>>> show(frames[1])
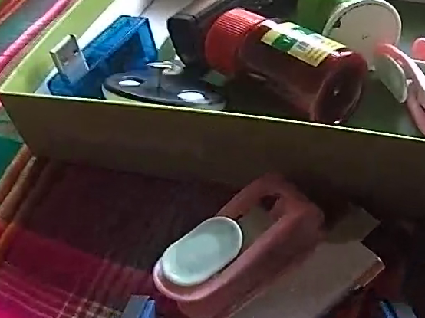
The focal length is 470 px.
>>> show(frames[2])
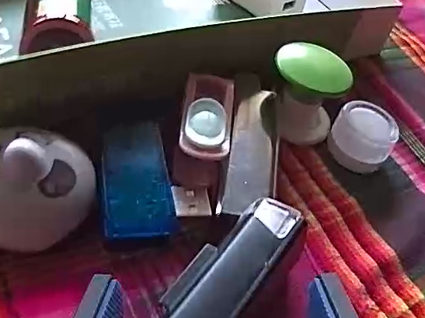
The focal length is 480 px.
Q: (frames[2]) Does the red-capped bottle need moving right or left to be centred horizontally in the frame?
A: right
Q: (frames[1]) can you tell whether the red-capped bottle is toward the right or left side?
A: right
